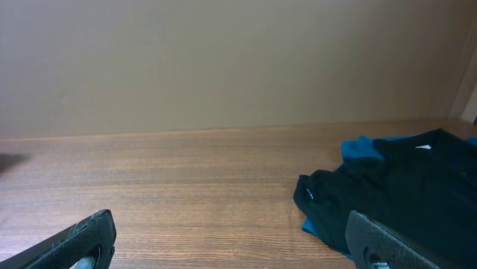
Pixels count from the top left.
The lateral move that lines the hand up with the black garment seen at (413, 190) is 25.3 centimeters to the right.
Moving straight along its axis, the tool tip reaches the level of the black garment after 21.0 centimeters.
